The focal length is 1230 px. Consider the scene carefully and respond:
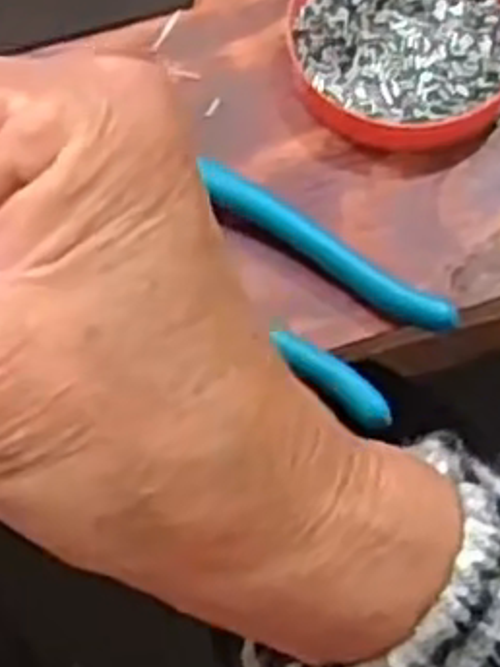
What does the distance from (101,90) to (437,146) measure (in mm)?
237

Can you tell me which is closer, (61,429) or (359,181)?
(61,429)

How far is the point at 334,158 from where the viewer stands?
411 millimetres

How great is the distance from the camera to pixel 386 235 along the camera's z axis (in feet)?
1.304

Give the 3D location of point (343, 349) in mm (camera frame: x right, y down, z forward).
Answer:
(29, 5, 383)

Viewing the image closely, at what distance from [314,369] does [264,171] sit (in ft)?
0.256

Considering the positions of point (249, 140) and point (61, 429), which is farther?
point (249, 140)

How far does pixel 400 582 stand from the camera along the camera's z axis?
8.56 inches

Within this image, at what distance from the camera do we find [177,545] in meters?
0.197

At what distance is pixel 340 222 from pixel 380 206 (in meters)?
0.015

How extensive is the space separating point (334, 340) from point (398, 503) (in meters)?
0.161

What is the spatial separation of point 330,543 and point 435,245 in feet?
0.665

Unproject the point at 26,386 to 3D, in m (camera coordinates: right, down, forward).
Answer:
(-0.033, 0.008, 0.182)

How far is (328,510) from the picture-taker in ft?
0.689

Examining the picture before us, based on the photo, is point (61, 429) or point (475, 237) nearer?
point (61, 429)

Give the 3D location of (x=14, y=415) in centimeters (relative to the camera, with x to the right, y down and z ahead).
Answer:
(-3.5, 1.2, 18.2)

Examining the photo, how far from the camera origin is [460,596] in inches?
8.76

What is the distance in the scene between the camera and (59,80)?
19.2 centimetres

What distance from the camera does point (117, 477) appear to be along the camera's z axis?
0.622 feet

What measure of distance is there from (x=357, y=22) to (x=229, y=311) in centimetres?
25.4

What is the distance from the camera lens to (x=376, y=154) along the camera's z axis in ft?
1.352
